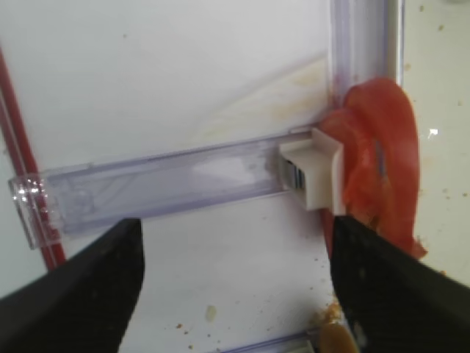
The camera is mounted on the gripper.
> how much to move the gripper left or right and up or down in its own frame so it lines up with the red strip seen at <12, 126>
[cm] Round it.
Left by 11 centimeters, up by 2 centimeters.
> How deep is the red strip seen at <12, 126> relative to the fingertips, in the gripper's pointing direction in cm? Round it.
7 centimeters.
